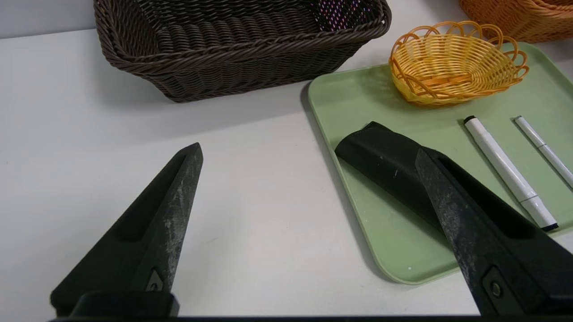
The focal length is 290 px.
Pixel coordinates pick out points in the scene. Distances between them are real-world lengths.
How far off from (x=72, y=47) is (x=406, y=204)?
471mm

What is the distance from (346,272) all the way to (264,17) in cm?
36.8

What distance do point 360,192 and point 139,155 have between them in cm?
24.8

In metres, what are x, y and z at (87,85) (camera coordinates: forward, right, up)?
(0.361, -0.252, 0.098)

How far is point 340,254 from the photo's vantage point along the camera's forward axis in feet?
0.94

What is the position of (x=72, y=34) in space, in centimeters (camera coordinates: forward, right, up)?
(40.1, -30.0, 18.1)

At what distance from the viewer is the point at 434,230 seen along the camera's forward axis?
303 millimetres

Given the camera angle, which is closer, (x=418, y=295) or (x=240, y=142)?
(x=418, y=295)

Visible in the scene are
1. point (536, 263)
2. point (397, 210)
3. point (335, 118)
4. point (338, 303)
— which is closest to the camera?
point (536, 263)

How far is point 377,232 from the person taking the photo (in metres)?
0.30

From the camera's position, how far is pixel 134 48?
310 millimetres

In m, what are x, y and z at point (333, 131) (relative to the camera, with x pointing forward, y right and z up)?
(0.352, 0.057, 0.039)

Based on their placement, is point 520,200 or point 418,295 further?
point 520,200

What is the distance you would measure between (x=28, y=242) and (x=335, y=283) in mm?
295

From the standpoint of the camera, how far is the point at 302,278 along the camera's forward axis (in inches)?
10.80

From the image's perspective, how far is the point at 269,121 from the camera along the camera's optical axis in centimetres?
35.5

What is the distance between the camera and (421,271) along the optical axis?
28.3 cm

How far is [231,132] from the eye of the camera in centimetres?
34.4

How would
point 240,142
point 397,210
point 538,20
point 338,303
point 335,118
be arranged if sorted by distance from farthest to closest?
point 538,20 → point 335,118 → point 240,142 → point 397,210 → point 338,303

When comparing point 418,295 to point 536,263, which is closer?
point 536,263

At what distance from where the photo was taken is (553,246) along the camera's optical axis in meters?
0.07

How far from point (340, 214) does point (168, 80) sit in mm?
227

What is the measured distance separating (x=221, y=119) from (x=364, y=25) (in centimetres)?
19.1
